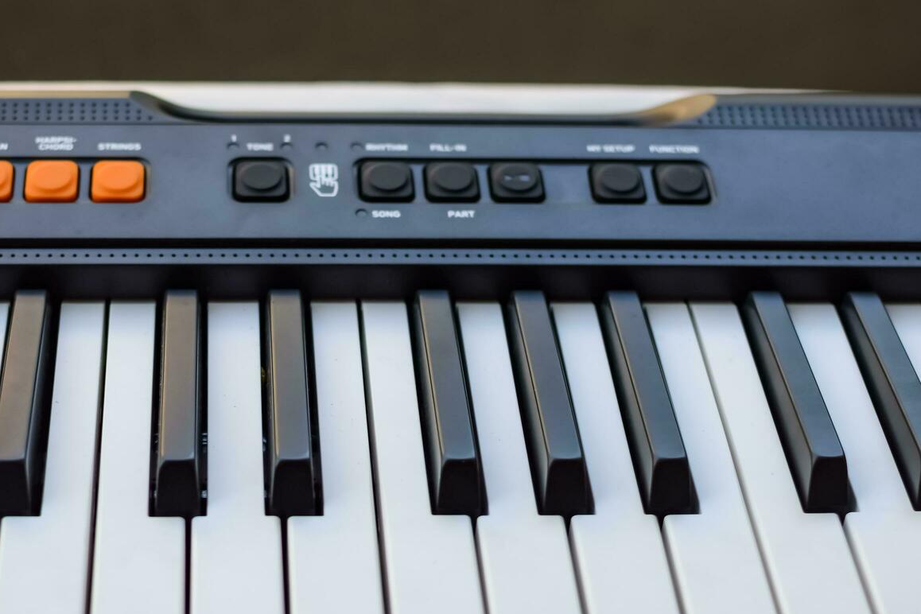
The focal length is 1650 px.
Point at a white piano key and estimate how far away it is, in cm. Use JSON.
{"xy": [420, 540], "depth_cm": 33.2}
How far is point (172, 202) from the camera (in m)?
0.381
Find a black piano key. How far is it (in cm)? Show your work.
Position in the image: (179, 409)
Edges: (176, 514), (181, 290)
Apparent size = sqrt((181 - 176)**2 + (514 - 290)**2) = 224 px
Physical size ~ 4.7 cm
Distance from the camera = focal length * physical size / apparent size = 1650 * 4.7 / 224 = 34.6 cm
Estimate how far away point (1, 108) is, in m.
0.393
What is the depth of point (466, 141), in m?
0.393
